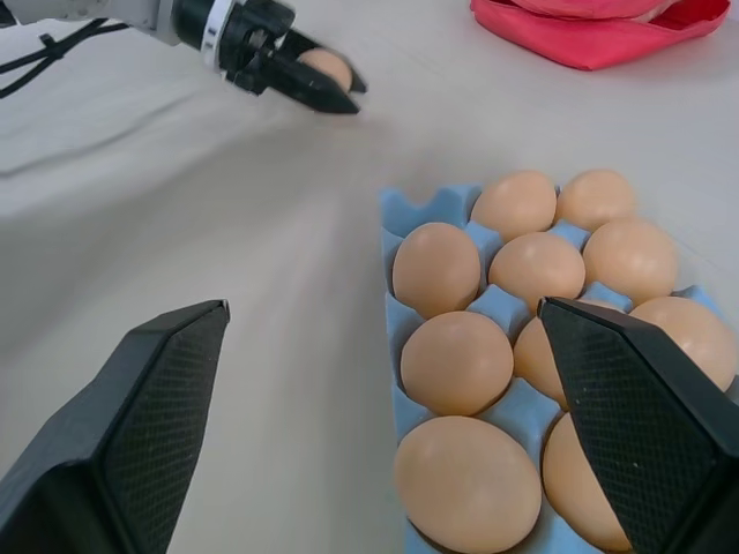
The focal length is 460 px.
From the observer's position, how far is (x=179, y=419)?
7.4cm

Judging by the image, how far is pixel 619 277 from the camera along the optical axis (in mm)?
200

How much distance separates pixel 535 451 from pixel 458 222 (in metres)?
0.131

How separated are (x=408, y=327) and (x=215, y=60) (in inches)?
9.46

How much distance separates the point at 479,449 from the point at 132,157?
0.316 metres

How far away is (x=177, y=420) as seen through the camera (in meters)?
0.073

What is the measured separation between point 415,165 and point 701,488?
29.4 centimetres

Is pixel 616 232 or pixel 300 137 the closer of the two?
pixel 616 232

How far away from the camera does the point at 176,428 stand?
0.240 ft

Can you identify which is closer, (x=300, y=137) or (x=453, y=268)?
(x=453, y=268)

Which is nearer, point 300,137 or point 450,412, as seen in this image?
point 450,412

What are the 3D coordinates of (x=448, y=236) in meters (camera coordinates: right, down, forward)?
(0.038, -0.018, 0.205)

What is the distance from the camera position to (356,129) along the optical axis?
359 mm

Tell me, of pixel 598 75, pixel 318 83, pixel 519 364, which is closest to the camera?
pixel 519 364

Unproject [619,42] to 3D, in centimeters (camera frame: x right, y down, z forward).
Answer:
(25.1, -23.0, 44.0)

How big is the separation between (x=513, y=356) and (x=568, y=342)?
0.252 feet

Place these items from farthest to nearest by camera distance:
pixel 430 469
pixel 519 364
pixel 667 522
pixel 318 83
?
pixel 318 83 → pixel 519 364 → pixel 430 469 → pixel 667 522

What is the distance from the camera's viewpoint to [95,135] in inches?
13.85

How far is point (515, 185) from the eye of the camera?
232mm

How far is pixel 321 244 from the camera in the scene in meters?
0.269

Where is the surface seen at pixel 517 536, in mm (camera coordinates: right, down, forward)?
(43, 72, 125)

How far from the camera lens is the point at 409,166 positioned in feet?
1.081

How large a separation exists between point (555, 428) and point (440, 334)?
0.049 m
